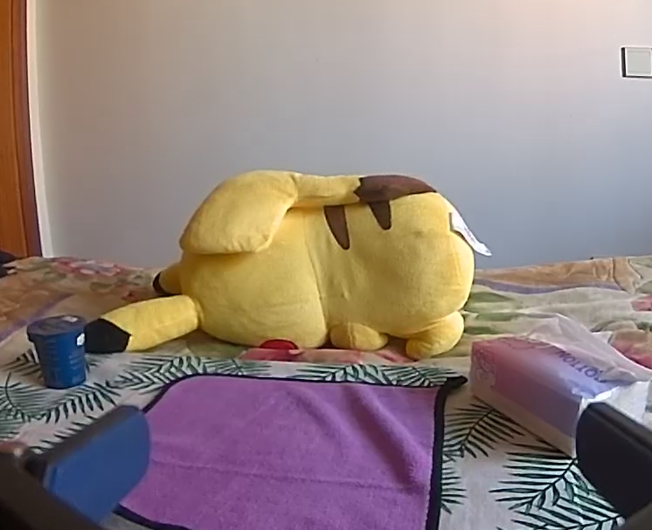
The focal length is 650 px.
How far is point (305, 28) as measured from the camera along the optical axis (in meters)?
1.778

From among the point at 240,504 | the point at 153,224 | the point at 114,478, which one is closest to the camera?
the point at 114,478

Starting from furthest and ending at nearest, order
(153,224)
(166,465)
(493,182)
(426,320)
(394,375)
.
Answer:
1. (153,224)
2. (493,182)
3. (426,320)
4. (394,375)
5. (166,465)

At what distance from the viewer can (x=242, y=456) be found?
1.682 ft

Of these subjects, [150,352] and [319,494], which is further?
[150,352]

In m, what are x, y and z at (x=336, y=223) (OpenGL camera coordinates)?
(0.013, 0.054, -0.830)

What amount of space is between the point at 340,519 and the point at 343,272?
419mm

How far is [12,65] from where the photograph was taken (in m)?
1.874

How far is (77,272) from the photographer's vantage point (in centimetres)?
112.1

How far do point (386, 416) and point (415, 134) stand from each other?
1333mm

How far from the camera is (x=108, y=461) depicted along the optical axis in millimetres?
109

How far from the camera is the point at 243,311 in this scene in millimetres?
803

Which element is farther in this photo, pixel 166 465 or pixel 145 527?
pixel 166 465

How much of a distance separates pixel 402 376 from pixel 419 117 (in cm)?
122.8

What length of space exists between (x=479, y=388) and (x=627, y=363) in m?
0.153

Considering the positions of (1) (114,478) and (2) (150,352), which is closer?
(1) (114,478)

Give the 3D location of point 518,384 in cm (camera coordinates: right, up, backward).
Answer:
(16.9, -10.6, -54.6)

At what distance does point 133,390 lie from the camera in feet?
2.139

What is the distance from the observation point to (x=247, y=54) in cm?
183.2

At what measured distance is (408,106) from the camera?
176.6cm

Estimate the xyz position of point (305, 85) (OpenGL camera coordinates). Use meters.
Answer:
(-0.063, 0.518, -1.819)

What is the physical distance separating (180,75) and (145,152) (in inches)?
10.59

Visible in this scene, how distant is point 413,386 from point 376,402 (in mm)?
63
